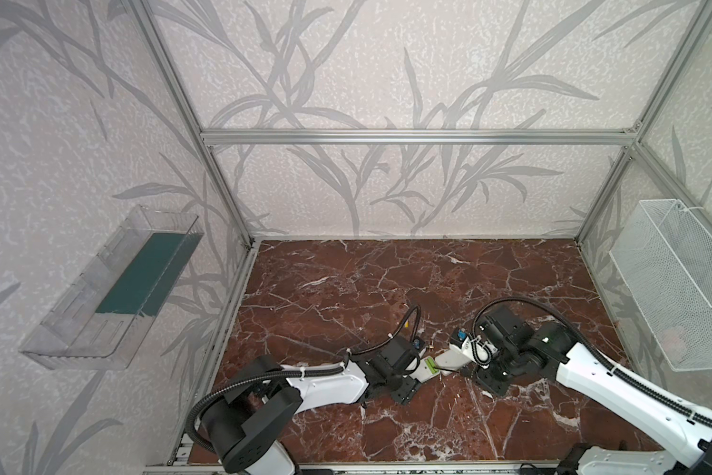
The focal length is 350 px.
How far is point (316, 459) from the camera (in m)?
0.798
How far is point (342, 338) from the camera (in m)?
1.001
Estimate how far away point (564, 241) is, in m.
1.263
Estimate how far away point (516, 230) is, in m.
1.284
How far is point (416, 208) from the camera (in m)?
1.199
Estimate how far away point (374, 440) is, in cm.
82.8
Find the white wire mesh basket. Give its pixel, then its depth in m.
(697, 306), 0.651 m
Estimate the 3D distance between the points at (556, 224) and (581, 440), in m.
0.725
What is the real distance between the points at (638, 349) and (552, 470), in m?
0.470
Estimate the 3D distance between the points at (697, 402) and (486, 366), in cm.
53.7
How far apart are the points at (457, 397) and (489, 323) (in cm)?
34.5
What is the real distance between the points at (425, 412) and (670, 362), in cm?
54.6
